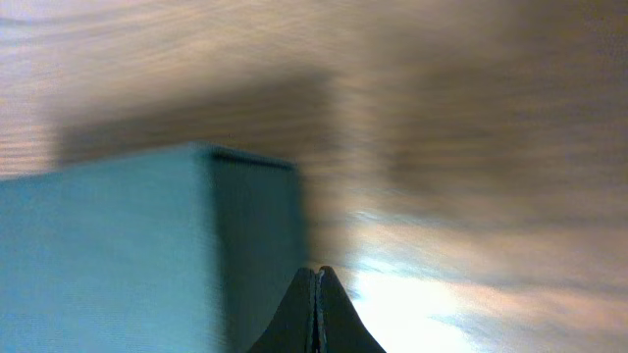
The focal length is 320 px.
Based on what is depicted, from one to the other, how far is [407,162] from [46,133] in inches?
10.15

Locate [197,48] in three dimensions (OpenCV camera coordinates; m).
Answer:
(-0.070, -0.078, 0.195)

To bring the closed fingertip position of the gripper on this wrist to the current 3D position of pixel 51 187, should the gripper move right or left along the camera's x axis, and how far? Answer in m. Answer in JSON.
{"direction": "left", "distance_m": 0.093}

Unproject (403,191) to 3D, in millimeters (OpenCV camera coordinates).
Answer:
(45, 8, 155)

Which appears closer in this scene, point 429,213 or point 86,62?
point 429,213

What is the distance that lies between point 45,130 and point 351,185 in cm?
23.3

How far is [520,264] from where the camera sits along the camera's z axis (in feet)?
0.457

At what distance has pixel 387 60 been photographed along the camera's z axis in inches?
6.31

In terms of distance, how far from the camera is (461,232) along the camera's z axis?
147 mm

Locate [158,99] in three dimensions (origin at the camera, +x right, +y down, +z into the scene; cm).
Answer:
(-9.8, -4.8, 20.2)

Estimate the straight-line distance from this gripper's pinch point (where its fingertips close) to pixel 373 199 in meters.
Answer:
0.076

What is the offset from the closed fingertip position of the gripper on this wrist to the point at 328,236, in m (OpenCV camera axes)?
(0.009, -0.003, 0.071)

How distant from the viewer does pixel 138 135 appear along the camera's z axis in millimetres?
207

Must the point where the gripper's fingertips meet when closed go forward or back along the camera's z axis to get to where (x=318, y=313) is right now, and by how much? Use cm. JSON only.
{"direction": "back", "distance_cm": 2.6}

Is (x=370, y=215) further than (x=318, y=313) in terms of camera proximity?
Yes

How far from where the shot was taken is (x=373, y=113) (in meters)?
0.161

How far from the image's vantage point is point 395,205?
15.6cm

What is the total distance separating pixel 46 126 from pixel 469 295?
0.979 ft

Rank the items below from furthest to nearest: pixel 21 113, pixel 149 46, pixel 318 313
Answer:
pixel 21 113 > pixel 149 46 > pixel 318 313

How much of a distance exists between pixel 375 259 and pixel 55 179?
0.137 m

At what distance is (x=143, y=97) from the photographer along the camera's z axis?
206 mm

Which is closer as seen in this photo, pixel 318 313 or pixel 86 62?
pixel 318 313

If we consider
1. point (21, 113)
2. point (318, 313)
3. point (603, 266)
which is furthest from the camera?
point (21, 113)

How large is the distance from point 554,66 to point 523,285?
97 mm

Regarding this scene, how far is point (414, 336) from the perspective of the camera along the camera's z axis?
0.496 ft

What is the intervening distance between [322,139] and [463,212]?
77 millimetres

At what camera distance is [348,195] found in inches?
6.44
